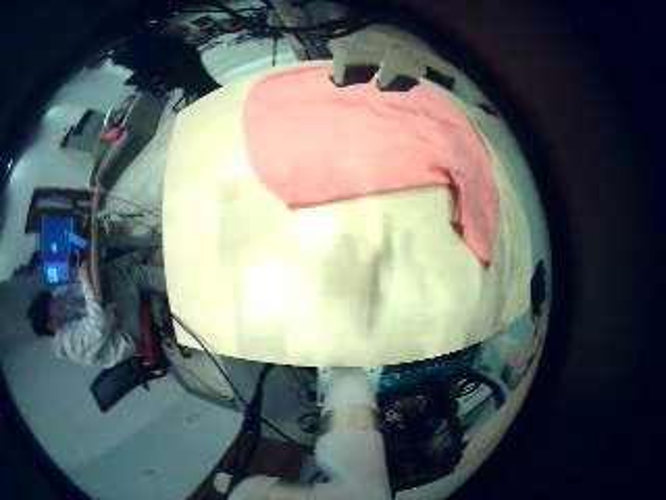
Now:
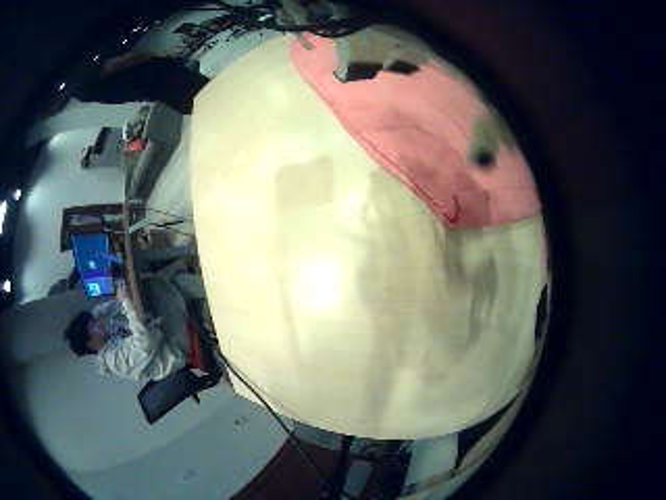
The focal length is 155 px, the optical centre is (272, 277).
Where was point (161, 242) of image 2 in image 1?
[117, 231]
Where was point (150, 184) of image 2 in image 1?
[116, 174]
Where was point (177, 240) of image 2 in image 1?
[138, 231]
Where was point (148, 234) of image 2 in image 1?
[108, 222]
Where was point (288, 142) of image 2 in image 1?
[225, 169]
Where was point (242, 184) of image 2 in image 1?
[199, 188]
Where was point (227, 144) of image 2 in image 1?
[195, 162]
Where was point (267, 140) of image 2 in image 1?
[216, 165]
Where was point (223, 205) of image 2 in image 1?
[186, 199]
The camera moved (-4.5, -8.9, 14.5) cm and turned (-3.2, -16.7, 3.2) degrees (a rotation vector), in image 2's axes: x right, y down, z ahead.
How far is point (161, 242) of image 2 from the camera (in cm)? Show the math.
Match in image 1: (117, 231)
Lens distortion: too large to triangulate
Depth by eye ≈ 212.2 cm
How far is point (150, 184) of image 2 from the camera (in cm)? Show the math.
Match in image 1: (116, 174)
Lens distortion: too large to triangulate
Depth by eye ≈ 250.5 cm
